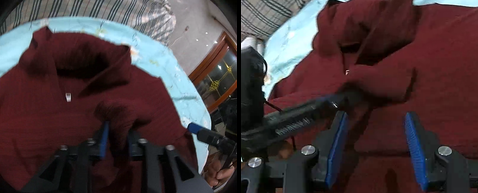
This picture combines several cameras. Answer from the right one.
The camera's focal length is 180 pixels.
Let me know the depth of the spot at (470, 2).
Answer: 19.1cm
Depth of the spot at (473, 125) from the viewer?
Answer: 13.1cm
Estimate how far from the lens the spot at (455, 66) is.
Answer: 16.4cm
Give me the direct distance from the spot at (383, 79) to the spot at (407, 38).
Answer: 8.4cm
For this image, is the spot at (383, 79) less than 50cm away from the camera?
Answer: yes
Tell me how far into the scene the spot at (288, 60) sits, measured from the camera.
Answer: 48.6cm
